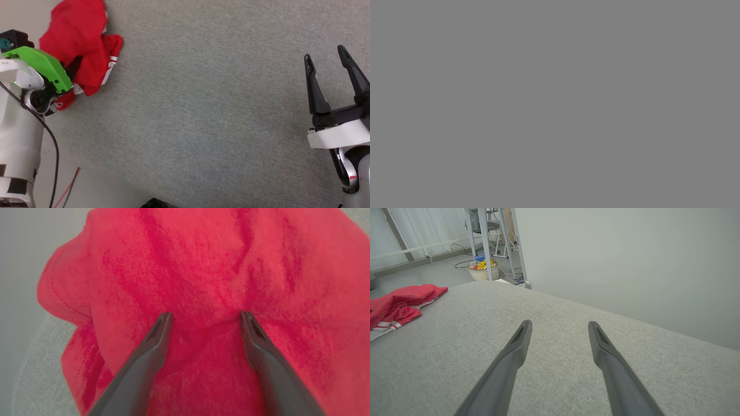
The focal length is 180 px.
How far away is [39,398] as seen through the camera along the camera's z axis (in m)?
0.16

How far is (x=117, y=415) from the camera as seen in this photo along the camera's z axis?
0.190 feet

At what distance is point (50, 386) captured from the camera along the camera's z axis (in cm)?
15.5

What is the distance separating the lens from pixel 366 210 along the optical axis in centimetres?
13.2

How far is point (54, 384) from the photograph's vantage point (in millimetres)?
153

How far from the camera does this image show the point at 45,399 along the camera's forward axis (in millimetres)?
155

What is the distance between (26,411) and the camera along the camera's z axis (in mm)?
162

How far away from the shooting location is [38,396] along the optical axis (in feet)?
0.52
